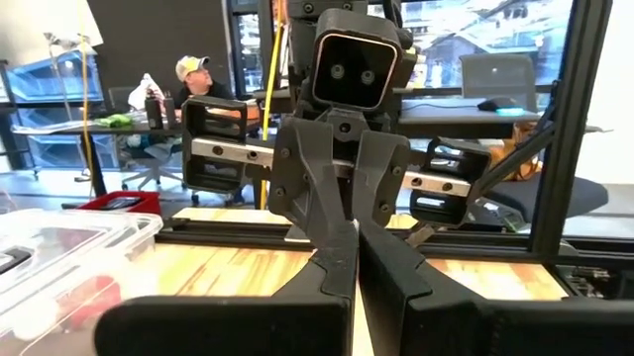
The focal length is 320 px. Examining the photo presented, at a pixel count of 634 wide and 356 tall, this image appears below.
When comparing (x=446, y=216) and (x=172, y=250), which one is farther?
(x=172, y=250)

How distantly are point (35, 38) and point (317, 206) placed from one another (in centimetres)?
421.5

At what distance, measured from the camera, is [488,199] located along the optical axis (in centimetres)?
137.5

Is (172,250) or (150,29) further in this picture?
(150,29)

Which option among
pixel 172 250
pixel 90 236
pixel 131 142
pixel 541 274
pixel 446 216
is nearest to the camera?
pixel 446 216

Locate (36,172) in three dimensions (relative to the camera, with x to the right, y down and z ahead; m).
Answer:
(-3.128, -0.096, 3.494)

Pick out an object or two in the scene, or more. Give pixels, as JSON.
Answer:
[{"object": "cap", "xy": [188, 67]}]

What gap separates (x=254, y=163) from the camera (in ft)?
0.64

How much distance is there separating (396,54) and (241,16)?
329.3 centimetres

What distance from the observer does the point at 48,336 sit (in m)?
0.28

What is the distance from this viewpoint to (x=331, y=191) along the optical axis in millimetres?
157

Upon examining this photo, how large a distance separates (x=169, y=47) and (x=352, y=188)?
344.8 cm

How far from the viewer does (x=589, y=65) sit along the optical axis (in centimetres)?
43.7

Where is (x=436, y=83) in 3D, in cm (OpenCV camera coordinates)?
(113.9, -95.9, 313.0)

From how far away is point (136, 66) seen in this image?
3.12 m

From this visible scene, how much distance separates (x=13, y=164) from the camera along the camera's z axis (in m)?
3.45

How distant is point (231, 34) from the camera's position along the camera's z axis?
9.786 ft

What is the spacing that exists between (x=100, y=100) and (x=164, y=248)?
3373 millimetres
